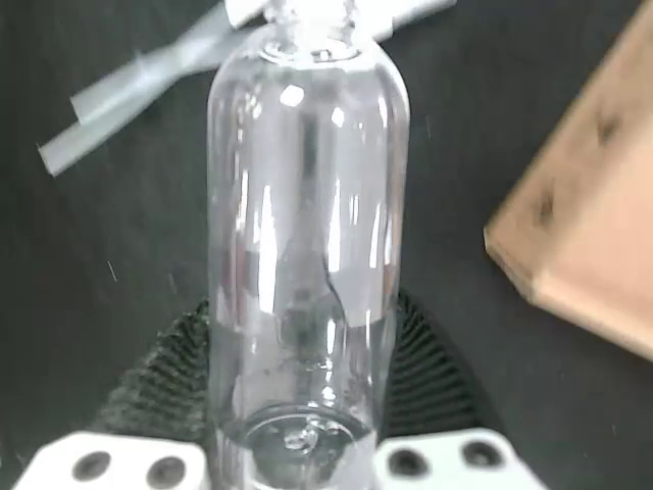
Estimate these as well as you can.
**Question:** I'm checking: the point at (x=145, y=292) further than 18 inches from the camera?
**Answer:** no

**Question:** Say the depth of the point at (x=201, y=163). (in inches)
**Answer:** 7.6

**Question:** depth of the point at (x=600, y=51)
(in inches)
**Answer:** 6.8

